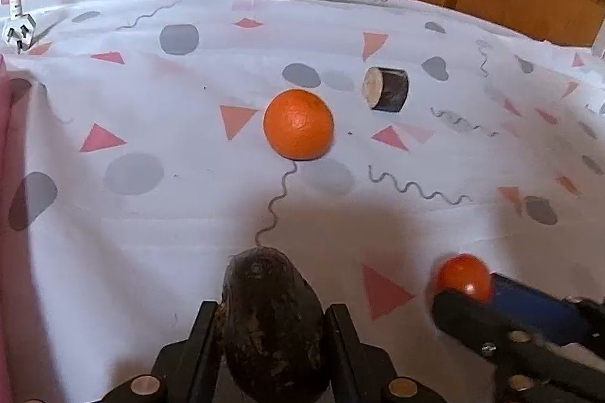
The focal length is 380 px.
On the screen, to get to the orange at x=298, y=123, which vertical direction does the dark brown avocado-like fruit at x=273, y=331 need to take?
up
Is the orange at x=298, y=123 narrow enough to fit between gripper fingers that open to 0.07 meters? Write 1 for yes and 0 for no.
1
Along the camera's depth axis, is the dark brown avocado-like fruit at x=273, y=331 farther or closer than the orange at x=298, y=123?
closer
